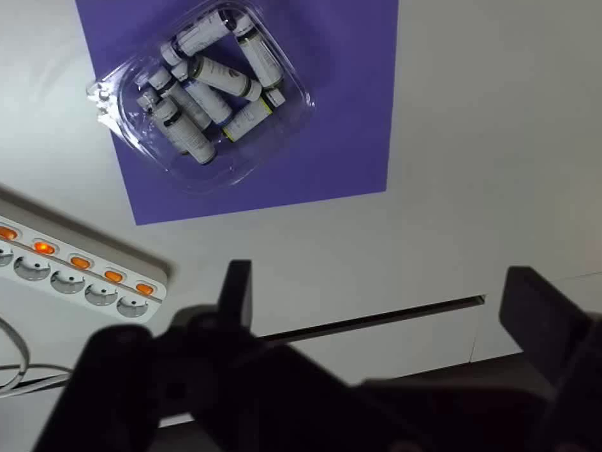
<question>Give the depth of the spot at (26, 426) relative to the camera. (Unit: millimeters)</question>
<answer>Around 734 mm.</answer>
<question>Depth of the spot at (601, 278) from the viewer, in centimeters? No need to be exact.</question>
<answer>Somewhere near 85 cm.</answer>
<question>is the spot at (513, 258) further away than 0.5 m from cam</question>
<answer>Yes</answer>
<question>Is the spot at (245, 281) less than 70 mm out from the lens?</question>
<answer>No</answer>
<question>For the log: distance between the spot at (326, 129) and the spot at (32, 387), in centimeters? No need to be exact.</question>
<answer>About 57 cm.</answer>
